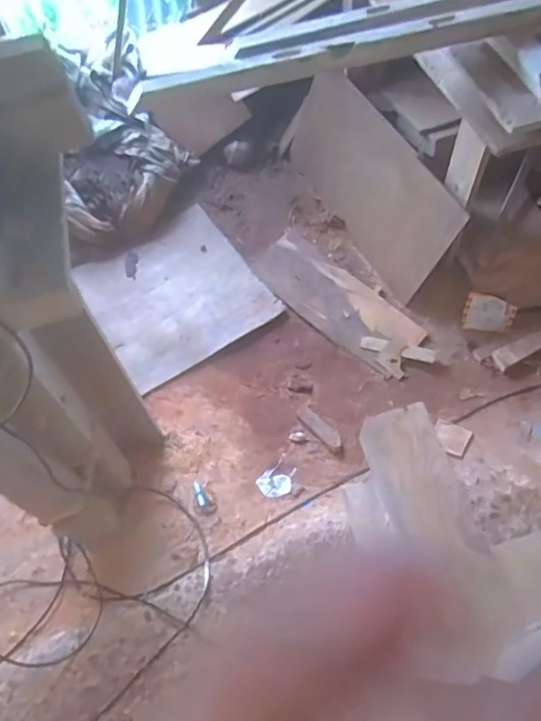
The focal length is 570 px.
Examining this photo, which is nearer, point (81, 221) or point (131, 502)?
point (131, 502)

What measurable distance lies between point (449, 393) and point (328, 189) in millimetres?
771

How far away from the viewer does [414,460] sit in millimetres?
877

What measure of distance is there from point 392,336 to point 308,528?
0.65 metres

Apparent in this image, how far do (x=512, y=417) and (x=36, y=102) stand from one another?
1402mm

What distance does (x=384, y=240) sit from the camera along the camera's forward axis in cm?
176.3

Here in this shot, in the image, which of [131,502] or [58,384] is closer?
[58,384]

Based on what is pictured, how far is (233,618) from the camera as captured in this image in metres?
1.27

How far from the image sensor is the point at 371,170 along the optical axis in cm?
173.4

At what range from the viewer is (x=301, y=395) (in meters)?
1.66

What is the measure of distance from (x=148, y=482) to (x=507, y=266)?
1156 millimetres

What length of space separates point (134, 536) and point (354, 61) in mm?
1153

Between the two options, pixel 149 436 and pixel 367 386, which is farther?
pixel 367 386

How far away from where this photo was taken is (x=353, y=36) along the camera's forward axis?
3.373ft

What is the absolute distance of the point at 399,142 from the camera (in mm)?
1613

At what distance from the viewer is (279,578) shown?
1297 millimetres

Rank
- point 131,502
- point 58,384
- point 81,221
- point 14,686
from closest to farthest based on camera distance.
point 58,384 → point 14,686 → point 131,502 → point 81,221

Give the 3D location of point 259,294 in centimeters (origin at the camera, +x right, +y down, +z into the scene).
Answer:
(-3.6, -20.8, 180.2)

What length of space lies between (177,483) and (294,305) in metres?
0.66

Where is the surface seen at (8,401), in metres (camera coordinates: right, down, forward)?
(-0.389, 0.061, 0.851)

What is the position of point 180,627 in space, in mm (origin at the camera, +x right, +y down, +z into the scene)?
(-198, 585, 1254)

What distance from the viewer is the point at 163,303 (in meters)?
1.77

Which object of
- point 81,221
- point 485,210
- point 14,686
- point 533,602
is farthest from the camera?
point 81,221
